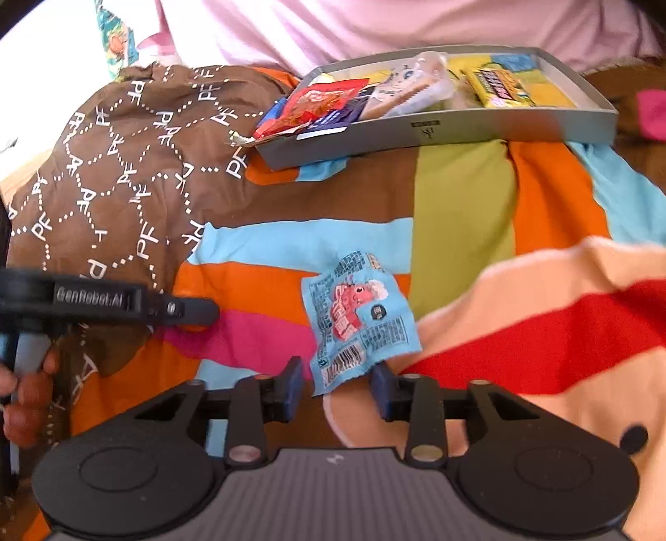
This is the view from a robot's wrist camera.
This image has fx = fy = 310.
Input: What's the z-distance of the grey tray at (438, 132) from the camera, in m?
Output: 0.232
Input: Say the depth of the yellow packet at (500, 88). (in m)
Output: 0.216
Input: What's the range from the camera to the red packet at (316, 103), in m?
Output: 0.296
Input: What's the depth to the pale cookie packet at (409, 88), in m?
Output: 0.227
